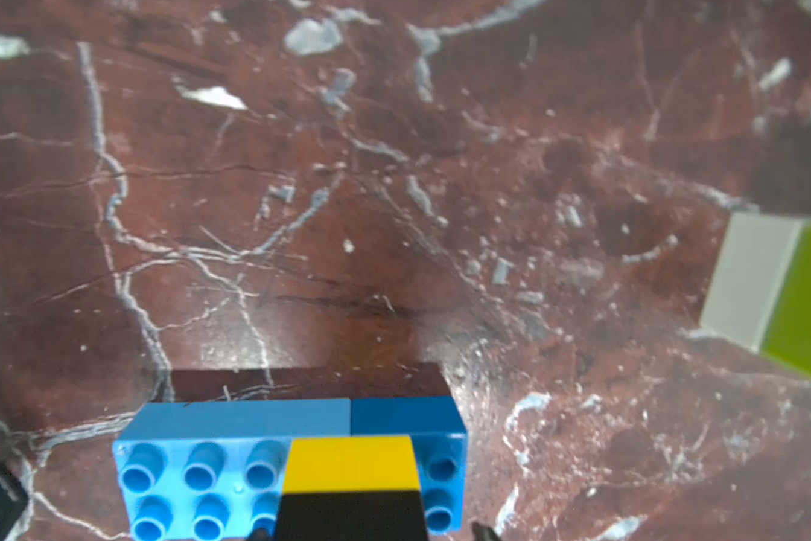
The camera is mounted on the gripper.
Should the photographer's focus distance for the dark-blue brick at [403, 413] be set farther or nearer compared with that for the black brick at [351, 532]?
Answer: farther
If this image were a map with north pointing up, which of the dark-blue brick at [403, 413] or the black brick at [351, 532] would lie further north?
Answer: the dark-blue brick
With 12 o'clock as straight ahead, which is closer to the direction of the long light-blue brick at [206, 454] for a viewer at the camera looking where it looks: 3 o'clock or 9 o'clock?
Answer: 9 o'clock
